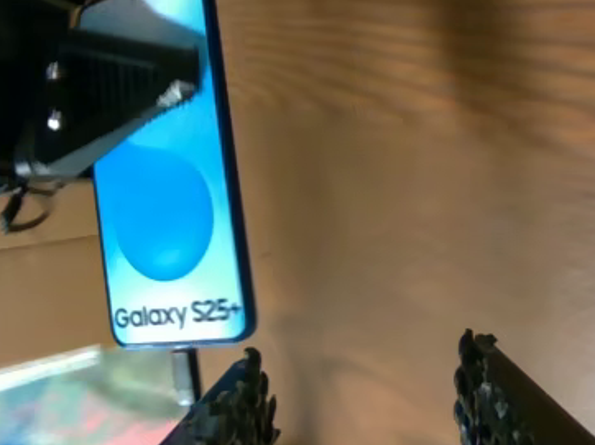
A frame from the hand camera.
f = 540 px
> Does the phone located at column 165, row 176 lie on the left-hand or right-hand side of the gripper?
Left
> Tell me whether the jaws would still fall short of the phone located at column 165, row 176 once pushed 30 centimetres along their axis. Return a boolean.
False
